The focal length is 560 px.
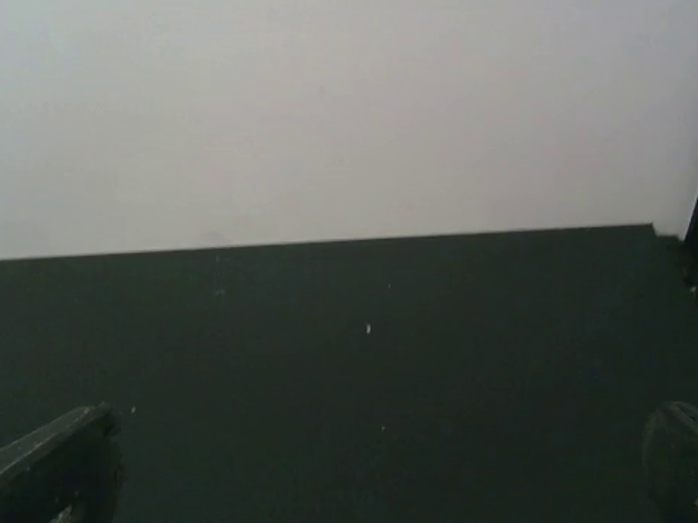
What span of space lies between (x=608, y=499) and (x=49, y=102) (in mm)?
626

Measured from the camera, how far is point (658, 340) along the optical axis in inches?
19.27

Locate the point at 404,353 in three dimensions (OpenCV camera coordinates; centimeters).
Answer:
(5.1, 8.5, 51.9)

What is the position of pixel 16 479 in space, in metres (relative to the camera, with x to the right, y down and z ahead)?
(-0.041, 0.027, 0.071)

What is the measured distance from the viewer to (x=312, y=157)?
1.959ft

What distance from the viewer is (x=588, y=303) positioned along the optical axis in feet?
1.752

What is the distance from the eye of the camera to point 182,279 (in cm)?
64.6

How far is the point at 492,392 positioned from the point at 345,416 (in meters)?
0.126

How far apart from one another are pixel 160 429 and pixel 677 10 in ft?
1.901

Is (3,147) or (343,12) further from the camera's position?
(3,147)

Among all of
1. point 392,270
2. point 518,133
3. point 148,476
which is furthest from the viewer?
point 392,270

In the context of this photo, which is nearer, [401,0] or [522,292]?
[401,0]

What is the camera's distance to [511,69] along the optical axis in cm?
51.6

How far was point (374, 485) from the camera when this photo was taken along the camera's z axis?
0.428m

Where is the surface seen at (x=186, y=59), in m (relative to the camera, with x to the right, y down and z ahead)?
(-0.157, -0.196, 0.537)

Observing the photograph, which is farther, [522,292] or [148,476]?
[522,292]

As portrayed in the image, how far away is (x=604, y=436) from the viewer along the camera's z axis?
1.408ft

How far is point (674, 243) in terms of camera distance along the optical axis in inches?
23.45

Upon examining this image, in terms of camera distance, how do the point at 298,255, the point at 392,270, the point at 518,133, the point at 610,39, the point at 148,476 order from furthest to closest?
1. the point at 298,255
2. the point at 392,270
3. the point at 518,133
4. the point at 610,39
5. the point at 148,476

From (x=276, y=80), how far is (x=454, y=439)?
367 mm

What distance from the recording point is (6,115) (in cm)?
59.5

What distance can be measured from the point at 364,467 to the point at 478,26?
15.38 inches

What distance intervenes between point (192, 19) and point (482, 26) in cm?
26.6
